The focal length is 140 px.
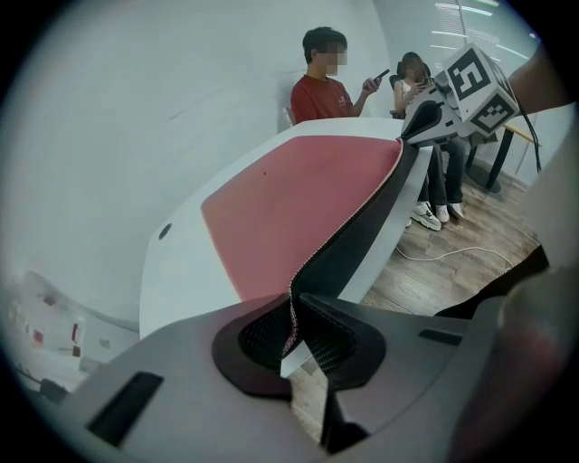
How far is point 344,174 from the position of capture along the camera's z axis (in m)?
0.199

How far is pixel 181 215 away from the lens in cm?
36.8

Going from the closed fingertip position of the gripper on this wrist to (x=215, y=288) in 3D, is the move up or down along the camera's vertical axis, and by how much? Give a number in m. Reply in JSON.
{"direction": "down", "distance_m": 0.023}

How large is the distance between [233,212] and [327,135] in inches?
13.48

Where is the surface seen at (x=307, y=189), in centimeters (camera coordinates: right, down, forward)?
(2.5, -6.3, 20.7)

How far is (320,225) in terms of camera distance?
0.512 feet

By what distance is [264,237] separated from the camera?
17.6 cm

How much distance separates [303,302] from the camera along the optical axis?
9.2 cm

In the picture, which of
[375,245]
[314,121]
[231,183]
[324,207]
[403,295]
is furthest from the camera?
[403,295]

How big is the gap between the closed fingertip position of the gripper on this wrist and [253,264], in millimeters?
70

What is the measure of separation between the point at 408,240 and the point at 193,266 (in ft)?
3.789

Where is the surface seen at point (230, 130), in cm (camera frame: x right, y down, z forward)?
(-29.4, -47.9, 54.1)

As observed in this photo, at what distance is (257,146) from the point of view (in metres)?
0.663

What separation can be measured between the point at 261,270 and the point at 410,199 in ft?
0.691

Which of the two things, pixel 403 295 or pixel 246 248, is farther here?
pixel 403 295

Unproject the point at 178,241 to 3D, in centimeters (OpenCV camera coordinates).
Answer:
(-26.9, 2.9, 27.2)

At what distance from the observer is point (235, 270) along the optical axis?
0.525 ft

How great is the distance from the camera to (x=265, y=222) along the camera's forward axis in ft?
0.639

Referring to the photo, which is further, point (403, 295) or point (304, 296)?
point (403, 295)

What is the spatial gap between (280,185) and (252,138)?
23.15 inches

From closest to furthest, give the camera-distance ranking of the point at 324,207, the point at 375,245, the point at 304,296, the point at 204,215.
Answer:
1. the point at 304,296
2. the point at 375,245
3. the point at 324,207
4. the point at 204,215

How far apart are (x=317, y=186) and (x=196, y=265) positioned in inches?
9.25

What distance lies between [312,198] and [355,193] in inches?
2.31

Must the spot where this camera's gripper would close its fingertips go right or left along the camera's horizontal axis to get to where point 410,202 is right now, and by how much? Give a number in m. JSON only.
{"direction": "right", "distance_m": 0.149}

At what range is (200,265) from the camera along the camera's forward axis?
0.195 metres

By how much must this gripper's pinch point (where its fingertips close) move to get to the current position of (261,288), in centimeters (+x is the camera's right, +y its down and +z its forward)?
(-3.8, 0.7, 2.3)

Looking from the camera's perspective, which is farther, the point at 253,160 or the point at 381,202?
the point at 253,160
